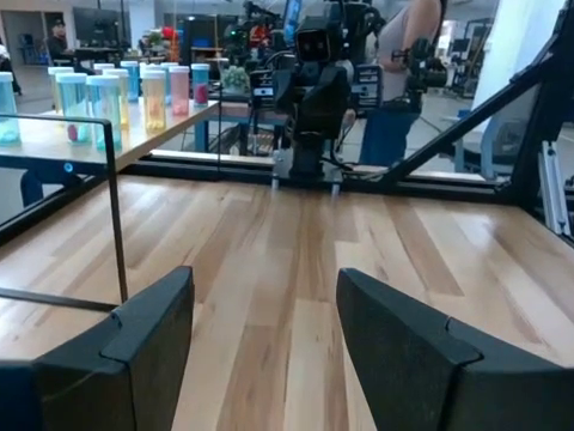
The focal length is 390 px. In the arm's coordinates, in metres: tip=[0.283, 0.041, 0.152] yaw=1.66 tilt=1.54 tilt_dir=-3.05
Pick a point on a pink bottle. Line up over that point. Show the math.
Pink bottle: pixel (178, 71)
Spot straight below the gripper: below the image
Error right in the image: about -0.089 m
Error up in the image: about 0.436 m
Image right, in the arm's axes = (cos(yaw), sin(yaw)) = (cos(1.66), sin(1.66)) = (-0.089, 0.996)
Image up, in the arm's axes = (-sin(yaw), cos(yaw)) = (-0.996, -0.089)
Move = error right * image right + error up * image up = -0.089 * (-0.089, 0.996) + 0.436 * (-0.996, -0.089) = (-0.426, -0.127) m
New position = tip + move = (0.283, 0.041) + (-0.426, -0.127) = (-0.143, -0.086) m
Distance to move = sqrt((-0.426)^2 + (-0.127)^2) = 0.445 m
Lined up to begin with (within 0.02 m)? 0.445 >= 0.02, so no
